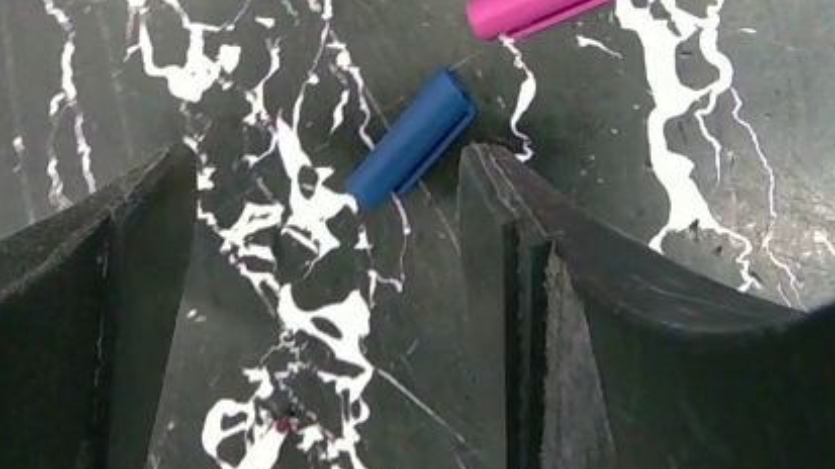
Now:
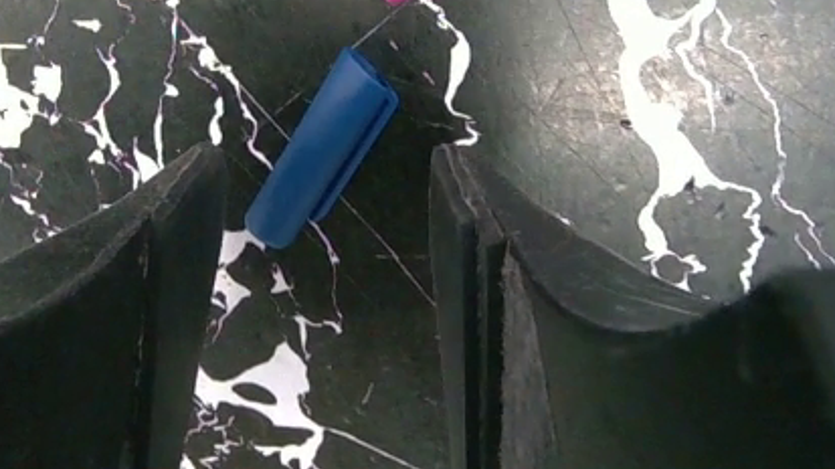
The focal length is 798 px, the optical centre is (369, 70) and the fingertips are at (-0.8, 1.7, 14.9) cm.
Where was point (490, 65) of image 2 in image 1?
[549, 101]
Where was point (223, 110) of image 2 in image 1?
[347, 100]
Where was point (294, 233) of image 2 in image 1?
[380, 203]
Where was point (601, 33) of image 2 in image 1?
[637, 91]
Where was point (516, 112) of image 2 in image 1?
[563, 141]
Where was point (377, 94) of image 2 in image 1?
[459, 106]
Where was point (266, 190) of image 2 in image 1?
[363, 166]
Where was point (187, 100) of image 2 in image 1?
[322, 88]
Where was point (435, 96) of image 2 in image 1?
[504, 117]
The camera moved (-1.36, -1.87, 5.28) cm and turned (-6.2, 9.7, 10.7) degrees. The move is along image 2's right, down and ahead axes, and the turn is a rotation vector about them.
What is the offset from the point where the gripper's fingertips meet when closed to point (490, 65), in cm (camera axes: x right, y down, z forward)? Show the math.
Same point in image 1: (549, 101)
Lens distortion: small
Corrected for the turn = (549, 101) rotated by (6.2, -9.7, -10.7) degrees = (407, -6)
Disparity in x = 407 - 490 = -83 px
Pixels from centre = 407 - 369 = 38 px
Depth = (focal length × move right - pixels from centre × move ahead) / disparity = (798 × (-1.36) - 38 × 5.28) / (-83) = (-1085.28 - 200.64) / (-83) = -1285.92 / (-83) = 15.5 cm
Right of the camera = (x - centre x) × depth / focal length = (490 - 369) × 15.5 / 798 = 2.4 cm
Down from the camera = (y - centre y) × depth / focal length = (65 - 70) × 15.5 / 798 = -0.1 cm
From the fingertips = (right, down, depth) - fingertips = (2.4, -0.1, 15.5) - (-0.8, 1.7, 14.9) = (3.2, -1.8, 0.6) cm
Between the fingers? no
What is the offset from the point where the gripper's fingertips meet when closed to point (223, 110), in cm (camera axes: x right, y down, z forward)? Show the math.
Same point in image 1: (347, 100)
Lens distortion: small
Corrected for the turn = (347, 100) rotated by (6.2, -9.7, -10.7) degrees = (208, 30)
Disparity in y = 30 - 110 = -80 px
Pixels from centre = 30 - 70 = -40 px
Depth = (focal length × move down - pixels from centre × move ahead) / disparity = (798 × (-1.87) - (-40) × 5.28) / (-80) = (-1492.26 - (-211.2)) / (-80) = -1281.06 / (-80) = 16.0 cm
Right of the camera = (x - centre x) × depth / focal length = (223 - 369) × 16.0 / 798 = -2.9 cm
Down from the camera = (y - centre y) × depth / focal length = (110 - 70) × 16.0 / 798 = 0.8 cm
From the fingertips = (right, down, depth) - fingertips = (-2.9, 0.8, 16.0) - (-0.8, 1.7, 14.9) = (-2.1, -0.9, 1.1) cm
Between the fingers? maybe
